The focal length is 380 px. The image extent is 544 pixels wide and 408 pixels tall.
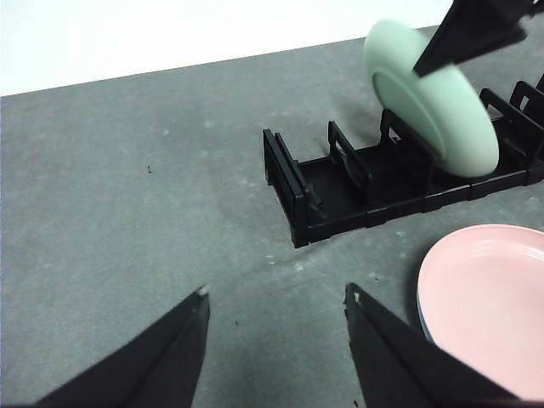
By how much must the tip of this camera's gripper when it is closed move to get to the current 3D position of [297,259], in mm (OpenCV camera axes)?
(19, 29, 287)

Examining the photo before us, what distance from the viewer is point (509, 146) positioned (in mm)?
487

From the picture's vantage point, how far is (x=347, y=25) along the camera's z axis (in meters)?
0.76

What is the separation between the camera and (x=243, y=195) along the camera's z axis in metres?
0.48

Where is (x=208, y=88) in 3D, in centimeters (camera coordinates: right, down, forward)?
(-12.0, -19.8, 66.2)

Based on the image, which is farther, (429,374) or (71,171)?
(71,171)

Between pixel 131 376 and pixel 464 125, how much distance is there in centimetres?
33.8

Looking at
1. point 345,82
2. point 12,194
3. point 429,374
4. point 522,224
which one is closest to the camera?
point 429,374

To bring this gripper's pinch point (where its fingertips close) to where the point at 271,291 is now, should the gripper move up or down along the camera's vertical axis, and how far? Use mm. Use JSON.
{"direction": "down", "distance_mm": 57}

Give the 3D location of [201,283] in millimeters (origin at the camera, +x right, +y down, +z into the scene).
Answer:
(-78, 81, 394)

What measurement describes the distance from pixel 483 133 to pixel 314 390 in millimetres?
263

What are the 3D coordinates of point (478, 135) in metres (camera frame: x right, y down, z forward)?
(0.174, -0.060, 0.339)

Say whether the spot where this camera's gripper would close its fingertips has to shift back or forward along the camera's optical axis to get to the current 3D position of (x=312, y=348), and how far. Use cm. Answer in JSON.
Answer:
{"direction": "forward", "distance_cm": 22.1}

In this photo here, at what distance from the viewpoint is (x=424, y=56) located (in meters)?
0.33

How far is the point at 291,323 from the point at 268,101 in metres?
0.39

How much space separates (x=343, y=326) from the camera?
35.6 cm

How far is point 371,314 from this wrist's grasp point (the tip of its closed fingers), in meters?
0.03

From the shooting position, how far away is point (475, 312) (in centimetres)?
35.3

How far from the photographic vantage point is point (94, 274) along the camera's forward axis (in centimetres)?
40.6

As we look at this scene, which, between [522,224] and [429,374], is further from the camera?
[522,224]

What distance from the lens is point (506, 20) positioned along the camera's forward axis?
0.30 m

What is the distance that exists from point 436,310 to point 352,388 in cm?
10.4

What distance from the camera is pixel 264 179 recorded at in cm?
49.9

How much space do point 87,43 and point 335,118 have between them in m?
0.44

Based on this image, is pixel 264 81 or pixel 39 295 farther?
pixel 264 81

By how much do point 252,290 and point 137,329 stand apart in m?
0.11

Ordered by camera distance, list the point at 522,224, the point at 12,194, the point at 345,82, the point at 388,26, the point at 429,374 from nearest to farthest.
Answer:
the point at 429,374 < the point at 388,26 < the point at 522,224 < the point at 12,194 < the point at 345,82
